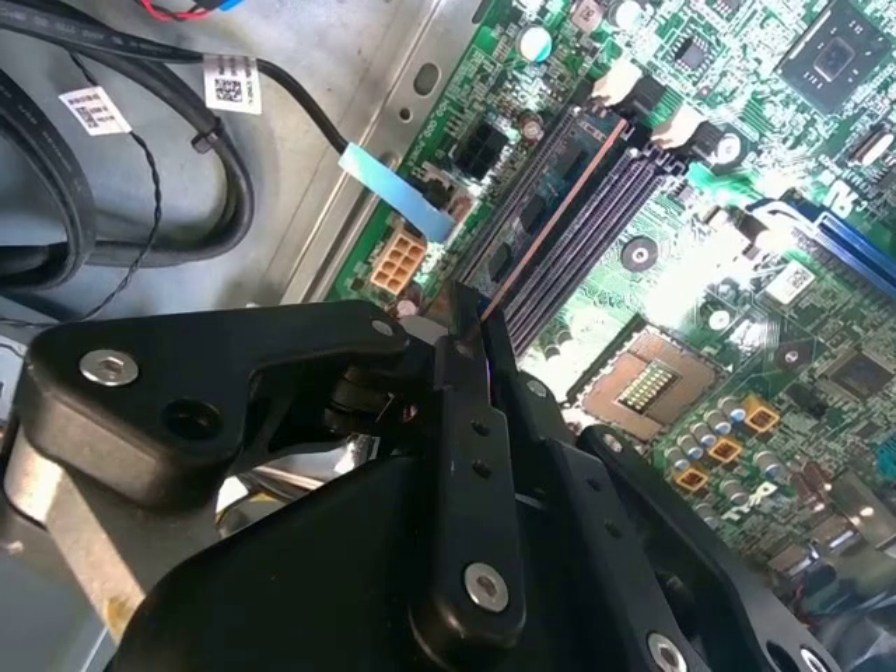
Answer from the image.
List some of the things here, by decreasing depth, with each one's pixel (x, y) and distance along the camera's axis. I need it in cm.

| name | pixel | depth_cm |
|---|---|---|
| green computer motherboard | [738, 326] | 19.5 |
| black cable | [233, 226] | 18.1 |
| black cable | [28, 268] | 16.7 |
| black cable | [73, 34] | 12.9 |

